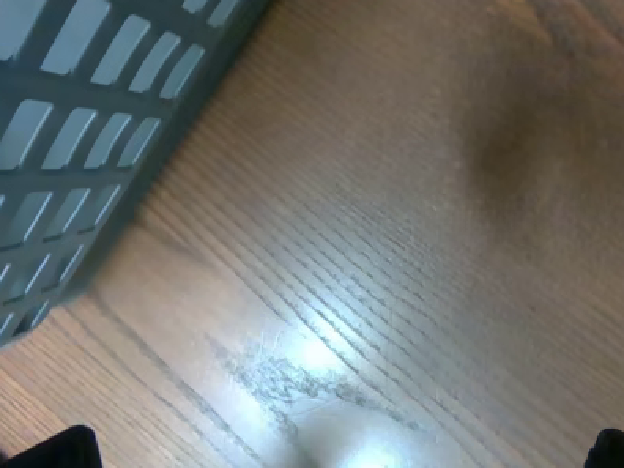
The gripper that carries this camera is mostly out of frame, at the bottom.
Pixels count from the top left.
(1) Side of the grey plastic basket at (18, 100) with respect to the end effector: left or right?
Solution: Left
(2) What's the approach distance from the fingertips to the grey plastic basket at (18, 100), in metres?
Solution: ~0.082 metres
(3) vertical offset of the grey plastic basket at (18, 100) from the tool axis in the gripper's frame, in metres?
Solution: 0.054 metres up
